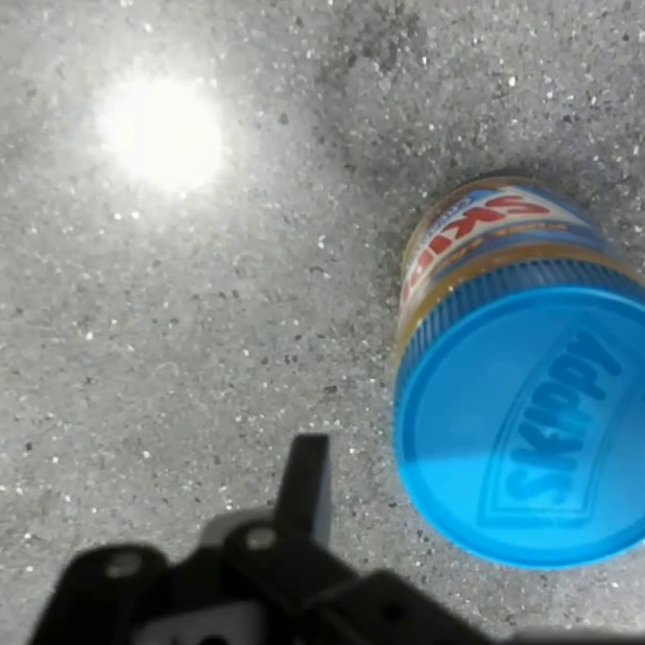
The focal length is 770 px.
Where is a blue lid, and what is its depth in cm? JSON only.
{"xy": [557, 400], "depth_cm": 16.3}
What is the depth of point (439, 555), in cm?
34.1
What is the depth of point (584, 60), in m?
0.26
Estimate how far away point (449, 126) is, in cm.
26.6
